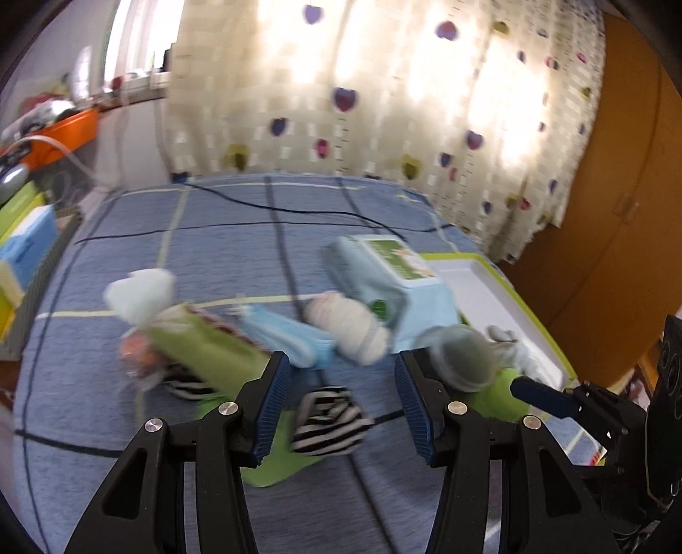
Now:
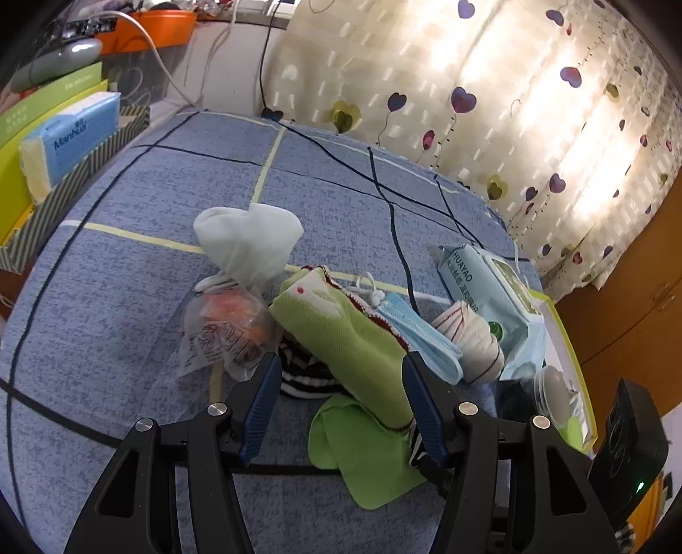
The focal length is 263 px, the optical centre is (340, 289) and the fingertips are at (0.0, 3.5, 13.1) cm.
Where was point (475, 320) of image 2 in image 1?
[342, 305]
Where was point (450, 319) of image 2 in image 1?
[313, 311]
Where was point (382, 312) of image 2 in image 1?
[246, 321]
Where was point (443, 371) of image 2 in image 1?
[297, 358]
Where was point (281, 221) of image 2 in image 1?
[152, 279]
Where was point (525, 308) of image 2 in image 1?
[402, 276]
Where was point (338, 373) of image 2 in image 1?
[199, 373]
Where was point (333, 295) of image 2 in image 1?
[187, 319]
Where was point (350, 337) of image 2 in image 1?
[197, 345]
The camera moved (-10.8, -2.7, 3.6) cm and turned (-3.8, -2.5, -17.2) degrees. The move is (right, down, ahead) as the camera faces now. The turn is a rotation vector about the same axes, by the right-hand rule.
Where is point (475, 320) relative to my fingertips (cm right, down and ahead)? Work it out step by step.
Same point in image 1: (342, 305)
Lens distortion: too large to triangulate
Depth by eye ≈ 20.7 cm
Right of the camera ≈ 11.8 cm
Down from the camera ≈ 2.7 cm
From the fingertips = (right, down, depth) - fingertips = (11.8, 2.7, 20.7) - (0.0, 3.5, 13.1) = (11.8, -0.8, 7.6) cm
Would closing now pinch that exact spot? no
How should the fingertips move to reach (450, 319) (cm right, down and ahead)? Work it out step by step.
Same point in image 1: (313, 311)
Lens distortion: small
Without the rotation = (313, 311) rotated by (3.8, 2.5, 17.2) degrees = (322, 287)
Shift in x = 322 - 450 = -128 px
Pixels from centre = 322 - 340 = -18 px
Depth = (focal length · move right - pixels from centre · move ahead) / shift = (263 · (-10.8) - (-18) · 3.6) / (-128) = (-2840.4 - (-64.8)) / (-128) = -2775.6 / (-128) = 21.7 cm
Right of the camera ≈ 9.7 cm
Down from the camera ≈ 2.6 cm
From the fingertips = (right, down, depth) - fingertips = (9.7, 2.6, 21.7) - (0.0, 3.5, 13.1) = (9.7, -0.9, 8.6) cm
Would closing now pinch that exact spot? no
